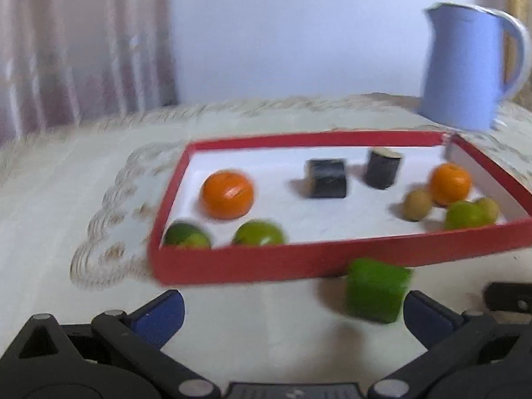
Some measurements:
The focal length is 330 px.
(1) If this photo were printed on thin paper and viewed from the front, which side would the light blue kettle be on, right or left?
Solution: Right.
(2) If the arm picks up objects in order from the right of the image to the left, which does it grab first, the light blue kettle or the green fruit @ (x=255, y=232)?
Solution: The light blue kettle.
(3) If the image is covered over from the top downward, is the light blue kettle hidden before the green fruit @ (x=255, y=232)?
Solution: Yes.
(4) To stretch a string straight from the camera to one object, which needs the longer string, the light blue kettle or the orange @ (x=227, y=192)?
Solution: The light blue kettle.
